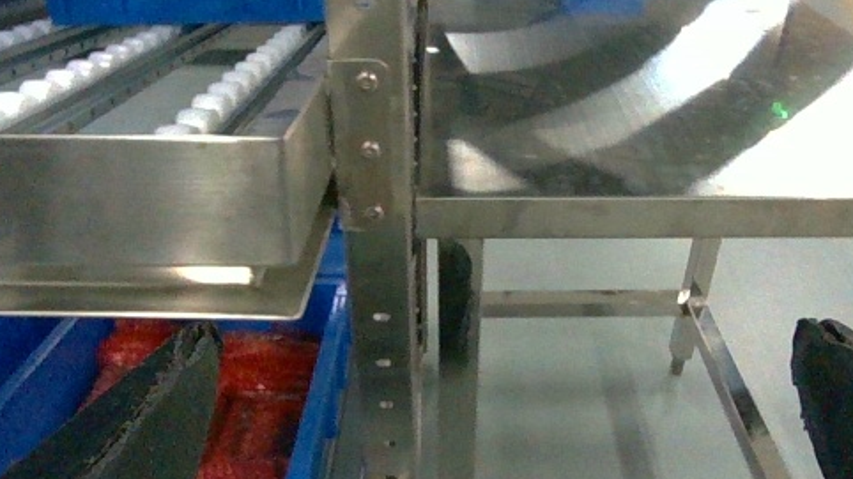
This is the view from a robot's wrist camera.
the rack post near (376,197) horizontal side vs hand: left
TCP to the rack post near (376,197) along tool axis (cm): 34.6
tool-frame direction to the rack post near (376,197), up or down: down
